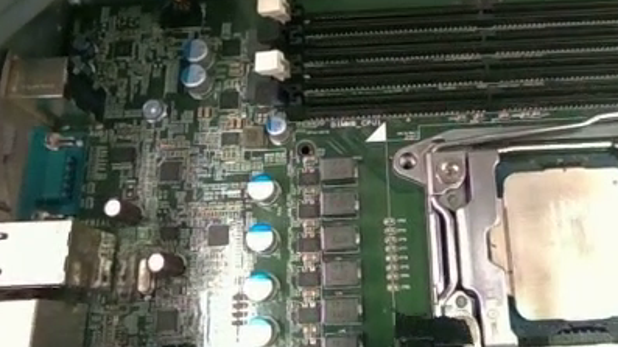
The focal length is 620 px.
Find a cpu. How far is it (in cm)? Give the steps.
Location: (578, 238)
Edges: (569, 166), (578, 320)
Size in pixels = √((578 - 569)² + (320 - 166)²) = 154 px
Actual size ≈ 4.5 cm
Distance from the camera = focal length × actual size / size in pixels = 620 × 4.5 / 154 = 18.1 cm
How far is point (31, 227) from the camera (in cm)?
16.2
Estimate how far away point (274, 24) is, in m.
0.196
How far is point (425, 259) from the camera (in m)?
0.188
